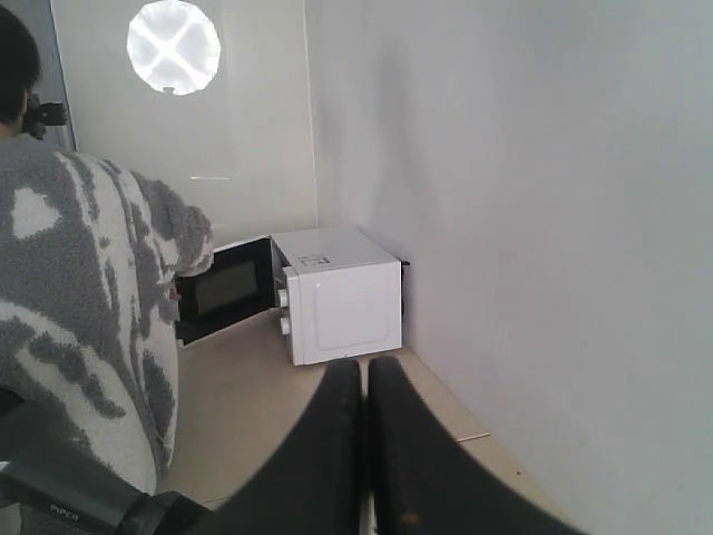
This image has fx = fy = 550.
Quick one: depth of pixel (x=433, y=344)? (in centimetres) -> around 135 cm
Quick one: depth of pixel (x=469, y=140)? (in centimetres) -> around 105 cm
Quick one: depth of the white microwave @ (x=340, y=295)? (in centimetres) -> around 142 cm
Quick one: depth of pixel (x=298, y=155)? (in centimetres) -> around 220 cm
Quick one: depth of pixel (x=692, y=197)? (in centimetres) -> around 61 cm
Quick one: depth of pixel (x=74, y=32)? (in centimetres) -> around 191 cm
